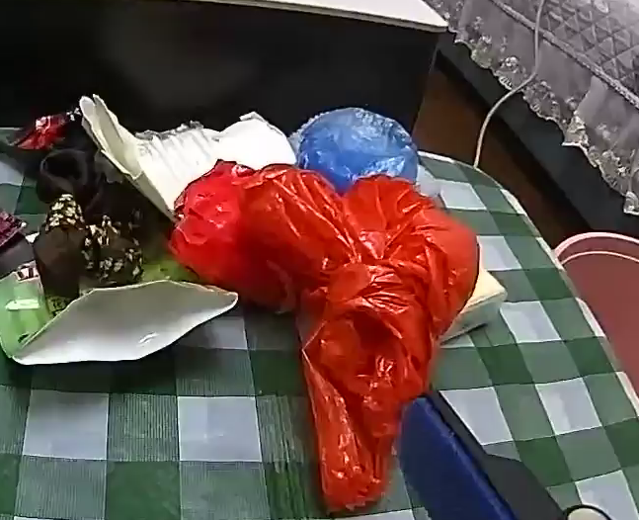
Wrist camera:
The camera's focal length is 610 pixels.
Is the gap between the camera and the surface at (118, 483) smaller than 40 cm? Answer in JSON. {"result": true}
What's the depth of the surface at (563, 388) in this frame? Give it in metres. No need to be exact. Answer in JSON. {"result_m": 0.30}
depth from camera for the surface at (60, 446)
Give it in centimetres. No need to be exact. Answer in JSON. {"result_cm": 21}
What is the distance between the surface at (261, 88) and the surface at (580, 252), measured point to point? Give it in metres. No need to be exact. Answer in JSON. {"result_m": 0.30}
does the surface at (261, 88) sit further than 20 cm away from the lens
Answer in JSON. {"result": true}
